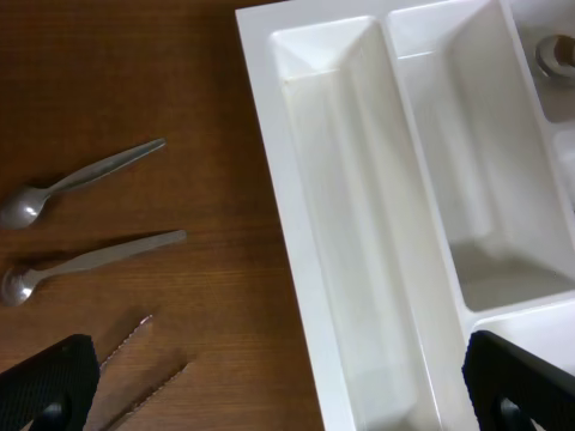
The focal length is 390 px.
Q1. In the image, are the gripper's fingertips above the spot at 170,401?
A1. yes

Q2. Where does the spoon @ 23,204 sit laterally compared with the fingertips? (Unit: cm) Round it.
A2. left 18 centimeters

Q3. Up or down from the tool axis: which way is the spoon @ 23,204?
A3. down

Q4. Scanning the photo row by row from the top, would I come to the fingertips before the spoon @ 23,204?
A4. no

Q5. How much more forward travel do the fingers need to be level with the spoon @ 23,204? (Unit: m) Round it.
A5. approx. 0.17 meters

